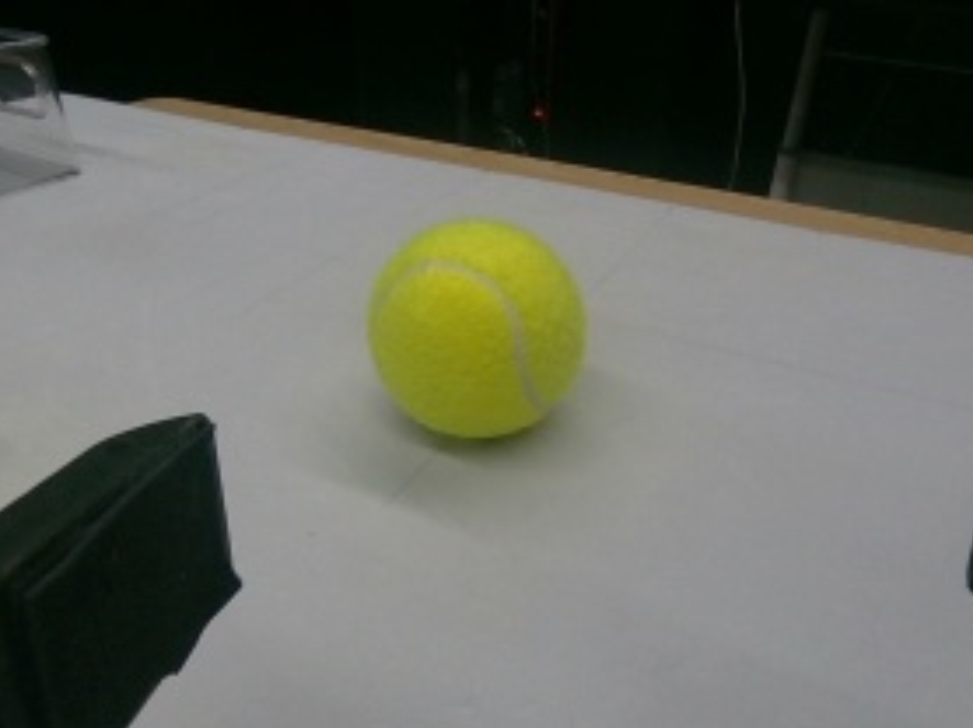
Do you know how wide the tennis ball at <477, 330> is?
0.062 metres.

What depth does the camera see the tennis ball at <477, 330> at?
0.206 metres.

